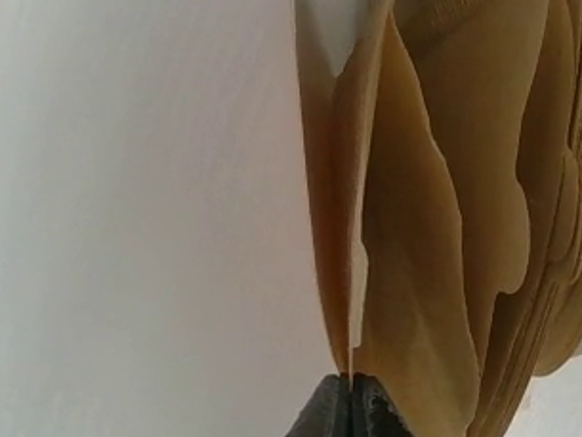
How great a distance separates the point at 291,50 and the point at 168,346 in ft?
0.304

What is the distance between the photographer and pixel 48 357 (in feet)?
0.726

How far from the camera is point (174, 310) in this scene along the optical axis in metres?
0.221

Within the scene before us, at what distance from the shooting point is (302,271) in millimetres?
220

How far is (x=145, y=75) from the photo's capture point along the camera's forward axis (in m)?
0.222

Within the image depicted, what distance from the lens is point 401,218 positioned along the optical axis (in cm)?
15.7

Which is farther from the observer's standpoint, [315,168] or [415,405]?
[315,168]

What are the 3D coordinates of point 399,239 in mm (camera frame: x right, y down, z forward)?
(23, 5, 158)

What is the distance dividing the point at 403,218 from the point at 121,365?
10.7 cm

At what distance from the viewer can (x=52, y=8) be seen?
0.223m

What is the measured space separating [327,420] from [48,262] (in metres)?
0.134

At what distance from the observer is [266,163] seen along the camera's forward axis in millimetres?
221

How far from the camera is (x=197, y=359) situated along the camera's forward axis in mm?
220

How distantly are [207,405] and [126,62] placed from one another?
0.333 ft

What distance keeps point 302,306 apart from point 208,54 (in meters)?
0.077

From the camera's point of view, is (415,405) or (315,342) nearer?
(415,405)

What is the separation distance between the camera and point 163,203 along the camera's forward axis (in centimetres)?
22.1

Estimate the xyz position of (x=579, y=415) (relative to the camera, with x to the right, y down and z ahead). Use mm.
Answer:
(88, 60, 218)

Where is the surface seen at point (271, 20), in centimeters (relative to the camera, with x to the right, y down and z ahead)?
(-0.5, -5.6, 22.1)
